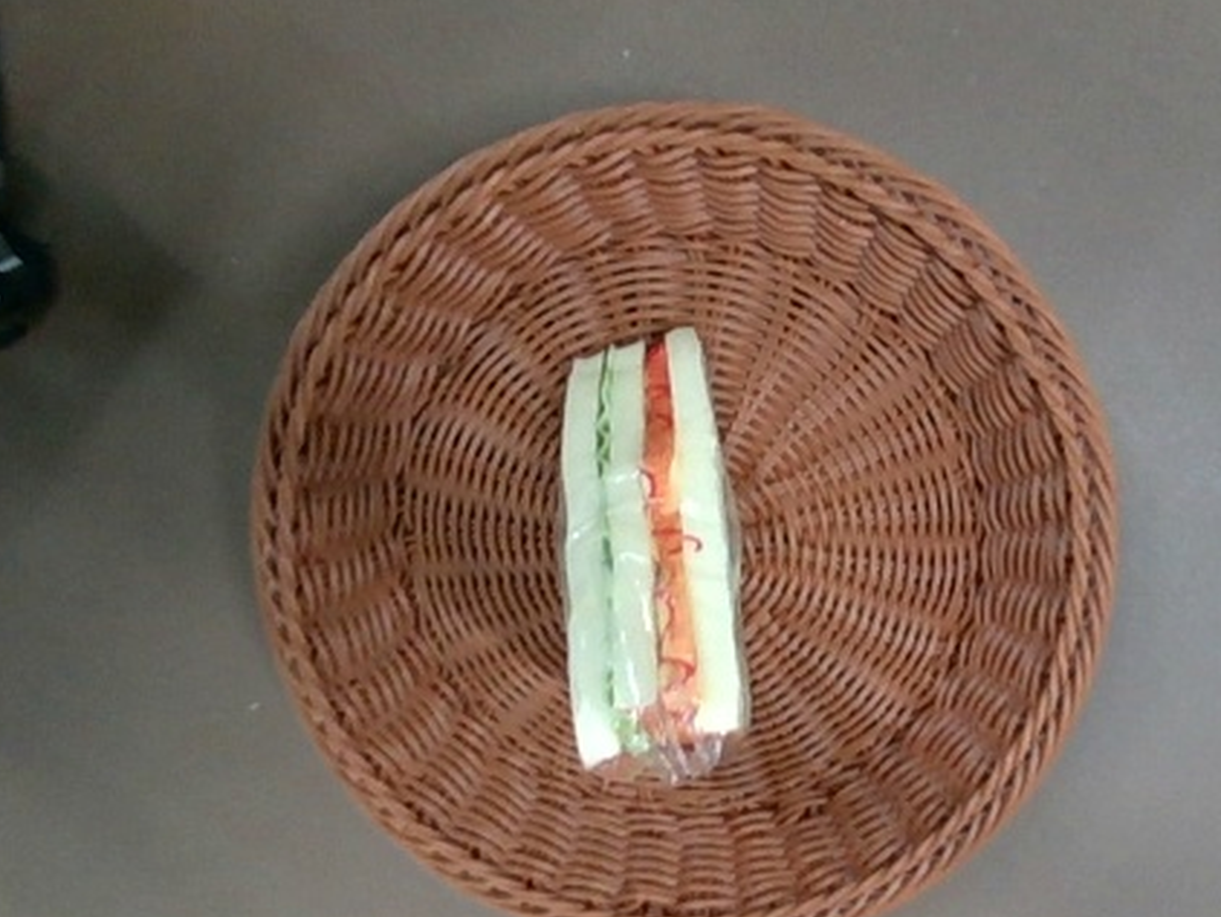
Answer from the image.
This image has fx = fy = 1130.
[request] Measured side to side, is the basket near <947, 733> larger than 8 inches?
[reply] Yep.
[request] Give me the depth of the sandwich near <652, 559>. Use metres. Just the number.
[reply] 0.33
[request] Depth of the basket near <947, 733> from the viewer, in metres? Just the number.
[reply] 0.42
